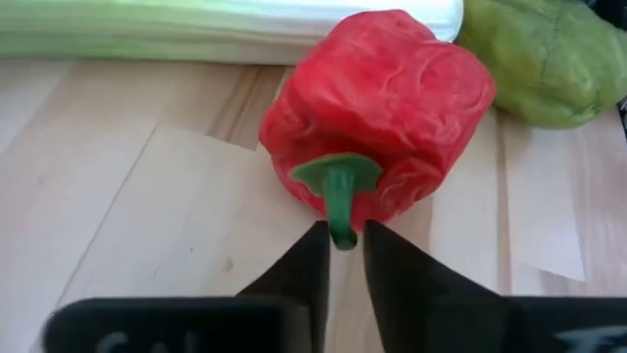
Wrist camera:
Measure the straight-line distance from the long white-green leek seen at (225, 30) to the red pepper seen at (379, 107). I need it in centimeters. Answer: 8.2
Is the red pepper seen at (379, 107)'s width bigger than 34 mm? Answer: yes
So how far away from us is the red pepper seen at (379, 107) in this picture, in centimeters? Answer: 8.9
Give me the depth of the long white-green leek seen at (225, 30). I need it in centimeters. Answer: 13.2
